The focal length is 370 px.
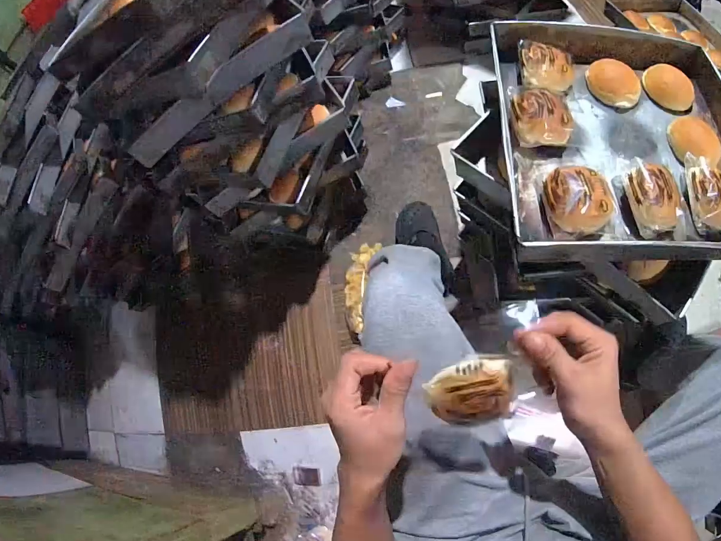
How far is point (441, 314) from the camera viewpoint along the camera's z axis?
48.5 centimetres

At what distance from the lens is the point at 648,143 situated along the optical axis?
41.4cm

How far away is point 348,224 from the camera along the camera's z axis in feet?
3.705

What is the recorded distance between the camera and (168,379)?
1.205 metres

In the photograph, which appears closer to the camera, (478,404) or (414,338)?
(478,404)

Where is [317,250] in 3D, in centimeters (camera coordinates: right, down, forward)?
(-12.8, -6.1, 109.9)

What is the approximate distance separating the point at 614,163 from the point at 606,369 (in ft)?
1.080

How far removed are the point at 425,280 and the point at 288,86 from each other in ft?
1.647

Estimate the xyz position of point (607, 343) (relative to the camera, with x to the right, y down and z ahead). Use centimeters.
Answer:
(21.7, 6.5, 27.2)

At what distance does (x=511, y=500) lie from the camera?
40.0 cm

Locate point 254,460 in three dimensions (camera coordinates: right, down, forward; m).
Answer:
(-0.363, 0.582, 1.032)

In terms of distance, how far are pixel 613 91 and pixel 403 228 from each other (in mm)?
659

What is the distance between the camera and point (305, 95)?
2.452 ft

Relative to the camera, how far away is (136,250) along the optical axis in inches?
50.79

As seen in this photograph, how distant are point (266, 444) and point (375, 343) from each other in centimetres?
78.9

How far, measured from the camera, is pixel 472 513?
1.288ft

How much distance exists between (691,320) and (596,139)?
675mm

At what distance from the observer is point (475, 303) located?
37.91 inches

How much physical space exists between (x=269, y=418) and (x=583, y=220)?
1.016 metres
